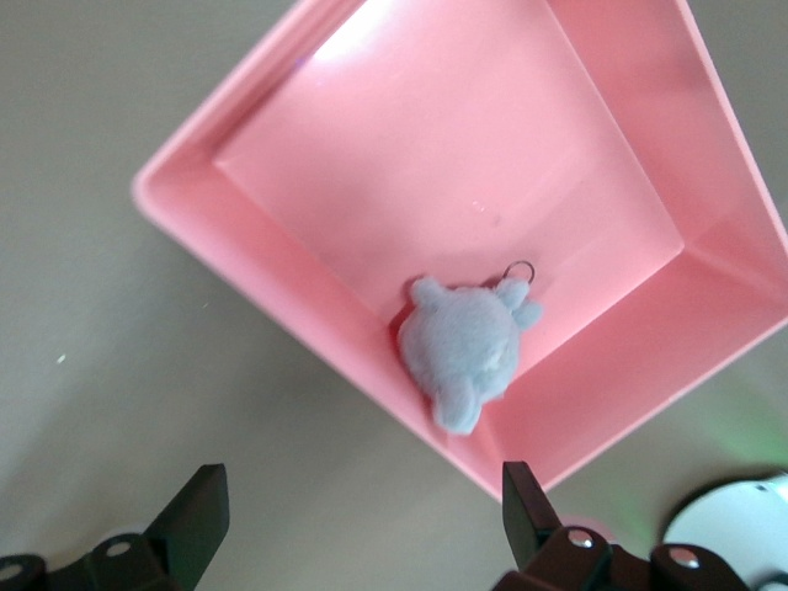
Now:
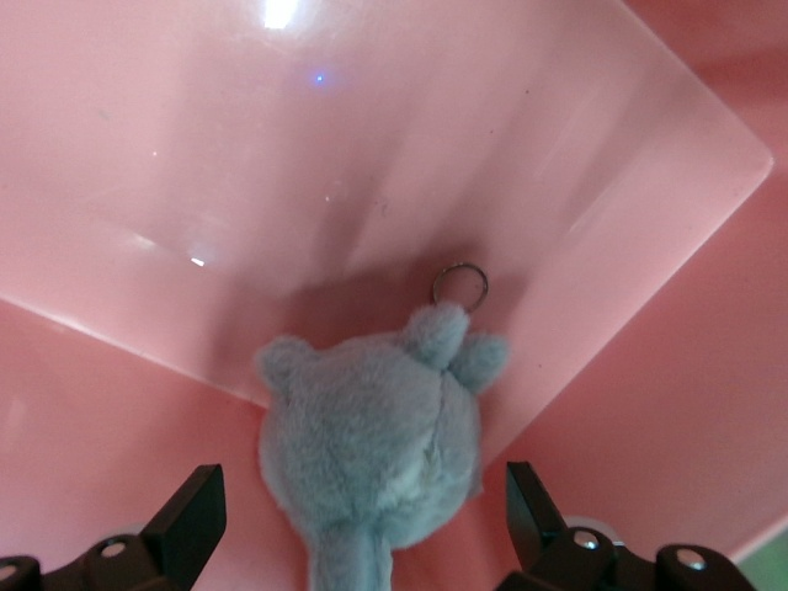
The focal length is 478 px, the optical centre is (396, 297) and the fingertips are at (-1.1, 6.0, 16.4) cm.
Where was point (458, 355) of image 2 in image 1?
[519, 308]
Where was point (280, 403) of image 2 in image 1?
[429, 310]
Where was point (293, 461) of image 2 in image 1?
[437, 340]
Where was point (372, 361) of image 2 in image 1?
[483, 298]
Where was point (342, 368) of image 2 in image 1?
[468, 298]
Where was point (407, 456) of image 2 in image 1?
[498, 346]
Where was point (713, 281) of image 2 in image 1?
[646, 301]
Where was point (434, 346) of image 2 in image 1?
[511, 298]
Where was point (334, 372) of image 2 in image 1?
[464, 299]
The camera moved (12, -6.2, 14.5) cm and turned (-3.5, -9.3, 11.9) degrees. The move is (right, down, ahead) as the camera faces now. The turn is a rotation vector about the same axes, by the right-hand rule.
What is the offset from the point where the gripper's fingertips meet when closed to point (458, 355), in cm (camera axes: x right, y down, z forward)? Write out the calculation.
Match in image 1: (519, 308)
Lens distortion: small
With the camera's turn undone = (519, 308) rotated by (3.5, 9.3, -11.9) degrees = (602, 243)
Shift in x = 602 - 458 = 144 px
Pixels from centre = 602 - 396 = 206 px
Depth = (focal length × move right - pixels from centre × move ahead) / shift = (478 × 12 - 206 × 14.5) / 144 = (5736 - 2987) / 144 = 2749 / 144 = 19.1 cm
Right of the camera = (x - centre x) × depth / focal length = (458 - 396) × 19.1 / 478 = 2.5 cm
Down from the camera = (y - centre y) × depth / focal length = (355 - 297) × 19.1 / 478 = 2.3 cm
From the fingertips = (right, down, depth) - fingertips = (2.5, 2.3, 19.1) - (-1.1, 6.0, 16.4) = (3.6, -3.7, 2.7) cm
Is that point where the fingertips would close? no
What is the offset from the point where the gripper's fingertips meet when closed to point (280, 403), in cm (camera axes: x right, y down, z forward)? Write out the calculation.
Match in image 1: (429, 310)
Lens distortion: small
With the camera's turn undone = (429, 310) rotated by (3.5, 9.3, -11.9) degrees = (507, 265)
Shift in x = 507 - 280 = 227 px
Pixels from centre = 507 - 396 = 111 px
Depth = (focal length × move right - pixels from centre × move ahead) / shift = (478 × 12 - 111 × 14.5) / 227 = (5736 - 1609.5) / 227 = 4126.5 / 227 = 18.2 cm
Right of the camera = (x - centre x) × depth / focal length = (280 - 396) × 18.2 / 478 = -4.4 cm
Down from the camera = (y - centre y) × depth / focal length = (403 - 297) × 18.2 / 478 = 4.0 cm
From the fingertips = (right, down, depth) - fingertips = (-4.4, 4.0, 18.2) - (-1.1, 6.0, 16.4) = (-3.3, -2.0, 1.8) cm
Is that point where the fingertips would close? no
